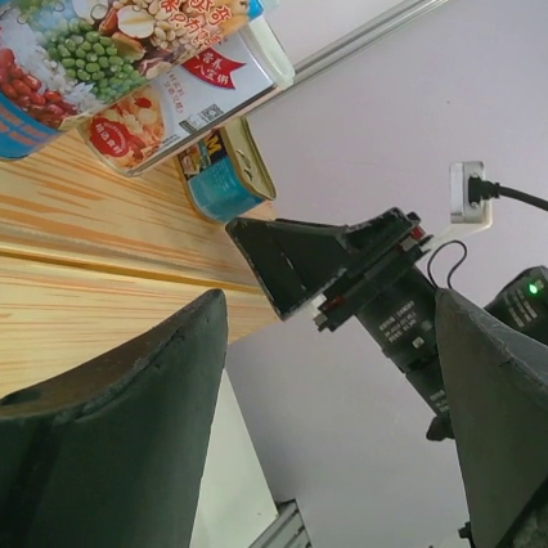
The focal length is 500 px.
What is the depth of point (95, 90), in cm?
20.6
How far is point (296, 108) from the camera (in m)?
0.98
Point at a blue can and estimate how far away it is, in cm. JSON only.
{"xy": [225, 174], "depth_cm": 37.3}
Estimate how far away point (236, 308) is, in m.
0.41
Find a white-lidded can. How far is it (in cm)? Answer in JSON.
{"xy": [232, 77], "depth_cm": 28.2}
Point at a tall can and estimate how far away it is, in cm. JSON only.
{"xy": [85, 14], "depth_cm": 18.4}
